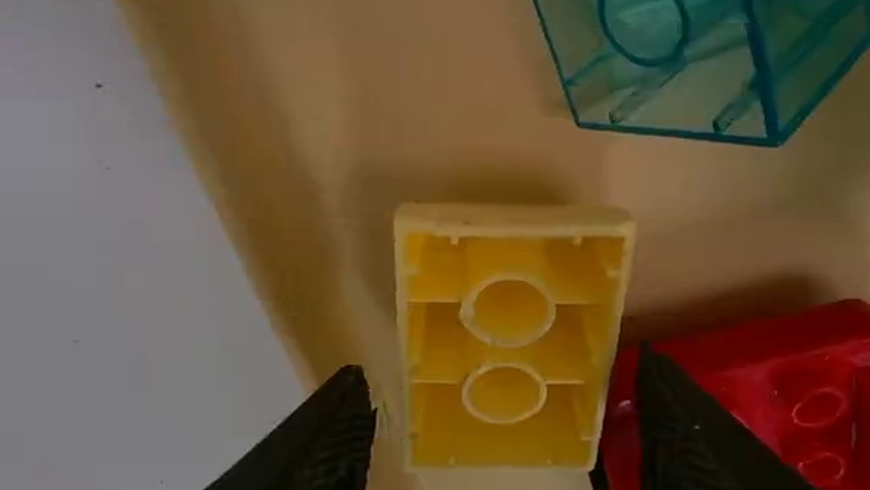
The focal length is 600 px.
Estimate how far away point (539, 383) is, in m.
0.091
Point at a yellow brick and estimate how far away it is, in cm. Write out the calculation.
Position in the image: (510, 412)
Edge pixels: (400, 334), (617, 340)
Size in pixels = sqrt((617 - 400)^2 + (340 - 334)^2) = 217 px
Actual size: about 3.2 cm
Depth = focal length * actual size / size in pixels = 600 * 3.2 / 217 = 8.8 cm
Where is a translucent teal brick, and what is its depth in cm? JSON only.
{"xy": [655, 19], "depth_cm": 7.4}
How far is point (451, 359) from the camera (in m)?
0.091
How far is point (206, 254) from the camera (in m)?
0.114
